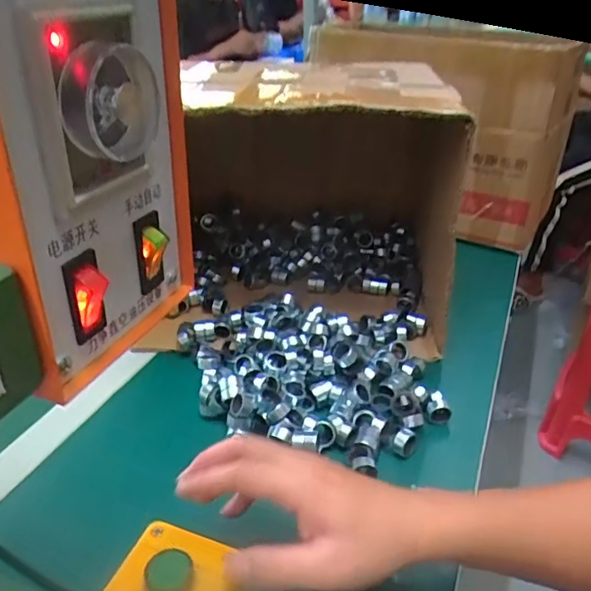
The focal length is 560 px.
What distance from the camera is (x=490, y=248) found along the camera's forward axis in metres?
0.843

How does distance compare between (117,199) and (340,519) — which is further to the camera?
(340,519)

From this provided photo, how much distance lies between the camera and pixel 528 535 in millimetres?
346

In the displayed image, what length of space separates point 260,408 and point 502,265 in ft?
1.694

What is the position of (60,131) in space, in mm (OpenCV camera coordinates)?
(-66, -46, 156)

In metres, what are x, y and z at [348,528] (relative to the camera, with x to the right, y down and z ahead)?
(0.031, 0.135, 0.321)

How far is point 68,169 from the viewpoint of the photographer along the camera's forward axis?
0.162 metres

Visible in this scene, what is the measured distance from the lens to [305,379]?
1.735 ft

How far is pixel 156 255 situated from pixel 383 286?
51.7cm

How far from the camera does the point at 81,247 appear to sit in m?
0.178

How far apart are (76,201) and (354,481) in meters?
0.249

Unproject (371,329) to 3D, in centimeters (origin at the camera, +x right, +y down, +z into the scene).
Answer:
(8.4, 3.7, 61.4)

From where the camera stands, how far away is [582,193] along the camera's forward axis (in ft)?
6.573

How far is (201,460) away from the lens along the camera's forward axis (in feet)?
1.194

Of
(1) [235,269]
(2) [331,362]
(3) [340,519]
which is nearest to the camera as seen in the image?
(3) [340,519]

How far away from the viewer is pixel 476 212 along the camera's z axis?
2.725 ft

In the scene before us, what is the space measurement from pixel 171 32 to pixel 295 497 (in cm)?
25.3

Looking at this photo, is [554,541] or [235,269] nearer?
[554,541]

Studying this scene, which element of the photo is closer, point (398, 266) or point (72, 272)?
point (72, 272)

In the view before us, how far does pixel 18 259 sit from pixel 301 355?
15.50 inches

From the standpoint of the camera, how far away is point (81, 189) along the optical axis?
168mm

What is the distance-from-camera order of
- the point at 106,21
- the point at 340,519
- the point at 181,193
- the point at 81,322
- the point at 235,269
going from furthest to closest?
the point at 235,269
the point at 340,519
the point at 181,193
the point at 81,322
the point at 106,21

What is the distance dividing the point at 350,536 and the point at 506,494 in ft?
0.414
